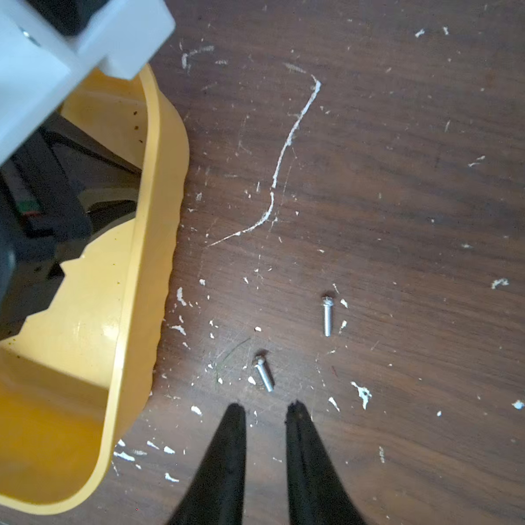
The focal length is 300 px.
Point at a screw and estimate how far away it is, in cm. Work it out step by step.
Position in the image: (326, 299)
Edge pixels: (328, 296), (328, 336)
Size in the image = 336 - 296 = 40 px
Real size: about 2.5 cm
Depth = focal length * real size / size in the image = 300 * 2.5 / 40 = 18.8 cm
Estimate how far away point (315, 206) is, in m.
0.192
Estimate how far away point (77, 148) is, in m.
0.144
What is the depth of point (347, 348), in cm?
19.6
